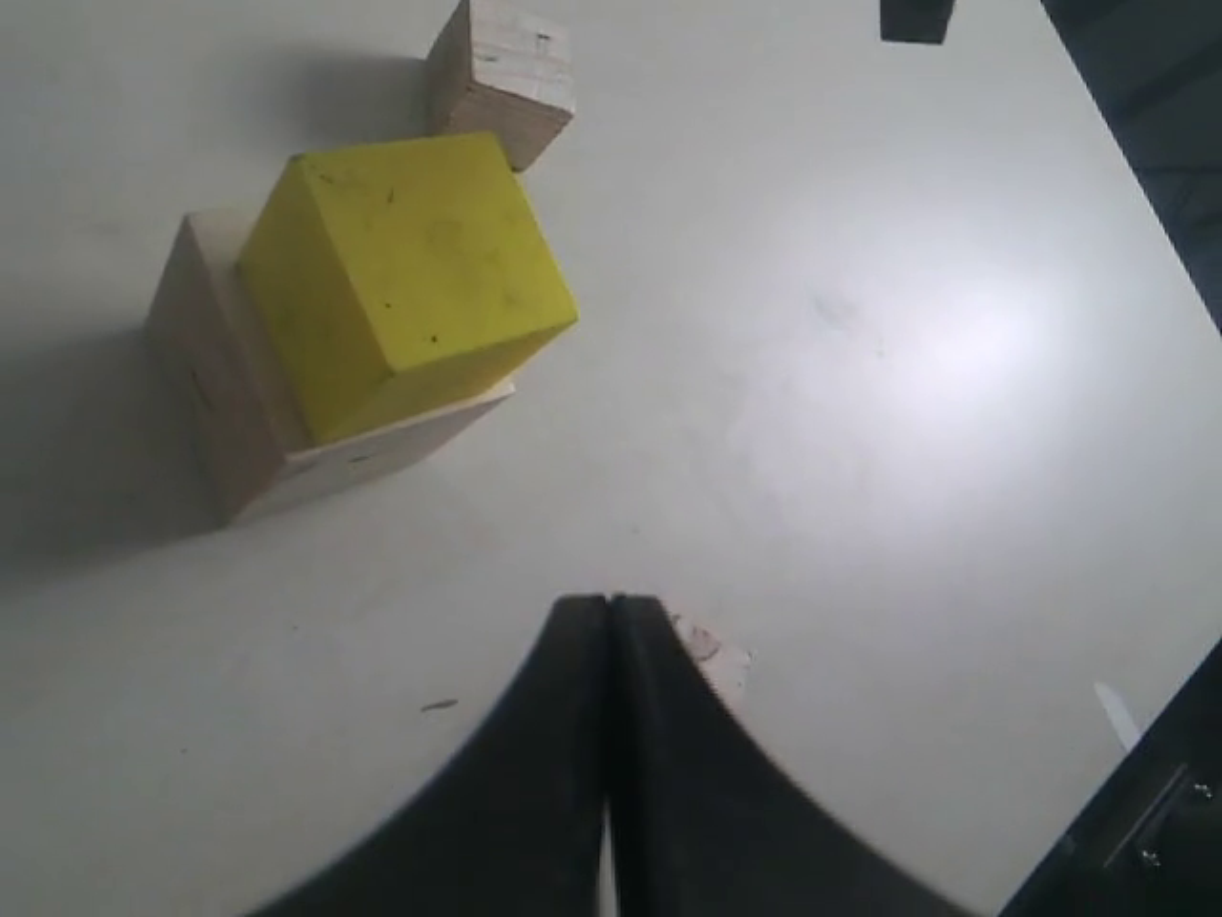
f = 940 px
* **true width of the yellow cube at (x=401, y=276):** 8.1 cm
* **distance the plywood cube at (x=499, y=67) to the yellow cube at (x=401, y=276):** 20.1 cm
